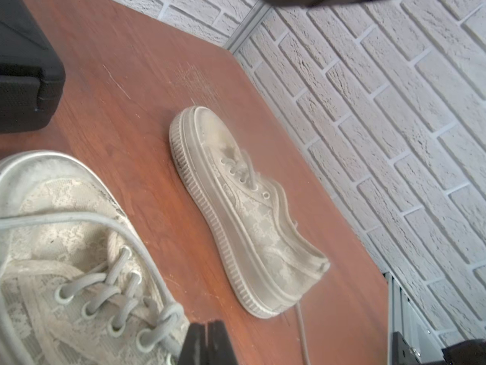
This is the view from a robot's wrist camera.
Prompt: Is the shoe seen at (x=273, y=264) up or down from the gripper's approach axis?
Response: down

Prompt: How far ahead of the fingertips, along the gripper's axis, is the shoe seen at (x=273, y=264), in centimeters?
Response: 12.0

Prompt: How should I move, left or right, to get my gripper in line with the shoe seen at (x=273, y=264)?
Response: right

